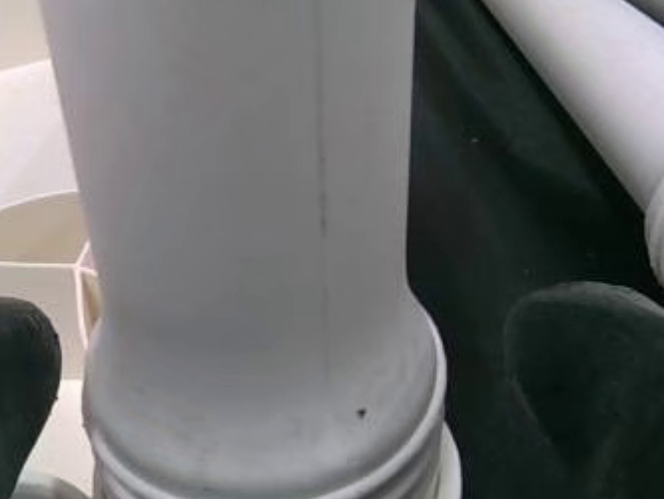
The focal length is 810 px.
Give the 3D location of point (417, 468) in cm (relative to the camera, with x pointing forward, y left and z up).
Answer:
(10.0, -1.0, -2.6)

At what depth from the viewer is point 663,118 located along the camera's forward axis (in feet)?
0.72

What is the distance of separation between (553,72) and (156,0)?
252 mm

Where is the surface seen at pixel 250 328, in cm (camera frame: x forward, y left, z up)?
(8.3, 0.8, -0.8)

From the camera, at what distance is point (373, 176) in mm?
81

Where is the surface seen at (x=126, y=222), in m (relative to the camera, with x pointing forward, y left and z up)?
(0.079, 0.021, 0.003)

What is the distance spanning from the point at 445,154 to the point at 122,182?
0.22m

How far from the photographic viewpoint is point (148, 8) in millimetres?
65

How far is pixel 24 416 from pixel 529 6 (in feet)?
0.95

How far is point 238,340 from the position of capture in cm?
8.4

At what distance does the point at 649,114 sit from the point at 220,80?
186 mm

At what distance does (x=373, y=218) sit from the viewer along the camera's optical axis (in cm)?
8.3

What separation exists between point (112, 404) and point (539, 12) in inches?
10.53

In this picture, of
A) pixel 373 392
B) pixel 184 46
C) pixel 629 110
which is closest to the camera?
pixel 184 46

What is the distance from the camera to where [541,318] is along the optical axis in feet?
0.31

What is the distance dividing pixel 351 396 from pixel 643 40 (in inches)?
8.17

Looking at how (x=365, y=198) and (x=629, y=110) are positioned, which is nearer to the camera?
(x=365, y=198)

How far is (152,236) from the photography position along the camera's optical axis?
7.8 cm

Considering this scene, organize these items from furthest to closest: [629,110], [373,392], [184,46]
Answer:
[629,110] → [373,392] → [184,46]

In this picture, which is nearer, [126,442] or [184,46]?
[184,46]

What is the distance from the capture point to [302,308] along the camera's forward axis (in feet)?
0.27

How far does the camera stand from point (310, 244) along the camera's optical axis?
79mm

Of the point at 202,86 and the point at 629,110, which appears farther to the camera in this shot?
the point at 629,110
